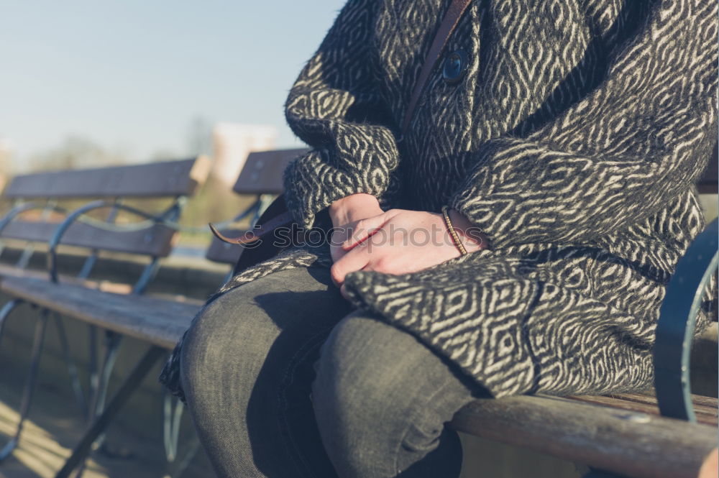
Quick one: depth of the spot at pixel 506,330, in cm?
Roughly 123.9 cm.

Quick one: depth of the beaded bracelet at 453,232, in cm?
Roughly 134.0 cm.

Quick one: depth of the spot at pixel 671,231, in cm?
Roughly 139.3 cm.

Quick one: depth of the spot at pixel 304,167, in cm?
Roughly 152.9 cm.

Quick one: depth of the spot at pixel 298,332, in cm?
Roughly 136.2 cm.

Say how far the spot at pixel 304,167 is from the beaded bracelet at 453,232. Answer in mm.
About 280 mm.

